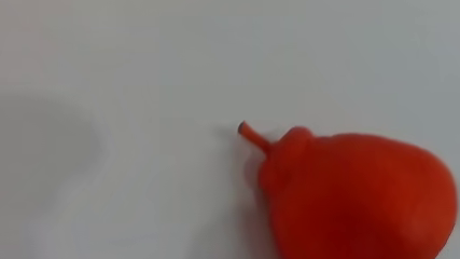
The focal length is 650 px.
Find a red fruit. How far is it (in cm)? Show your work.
Position in the image: (363, 205)
Endpoints: (269, 213), (450, 232)
Size in pixels = √((450 − 269)² + (232 − 213)²) = 182 px
Actual size ≈ 7.7 cm
Depth = focal length × actual size / size in pixels = 650 × 7.7 / 182 = 27.5 cm
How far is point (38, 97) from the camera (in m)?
0.285
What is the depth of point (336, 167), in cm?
27.8
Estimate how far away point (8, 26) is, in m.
0.290
